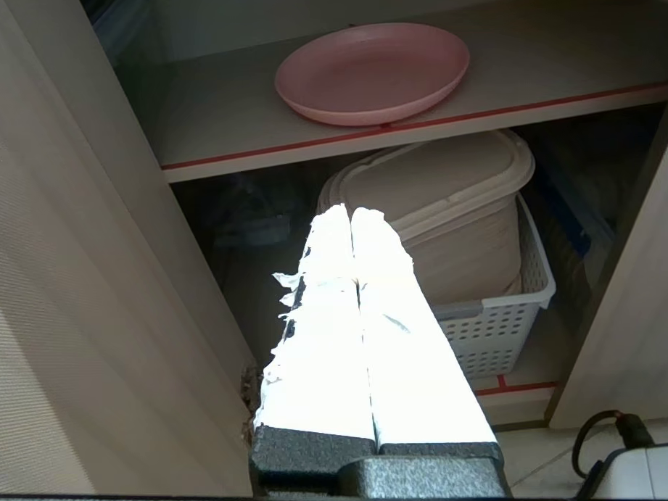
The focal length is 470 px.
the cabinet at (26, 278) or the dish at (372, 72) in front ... the cabinet
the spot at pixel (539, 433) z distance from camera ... 27.7 inches
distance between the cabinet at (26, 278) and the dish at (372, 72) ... 15.5 inches
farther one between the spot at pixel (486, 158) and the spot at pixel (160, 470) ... the spot at pixel (486, 158)
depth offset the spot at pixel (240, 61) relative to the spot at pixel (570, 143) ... -4.1 inches
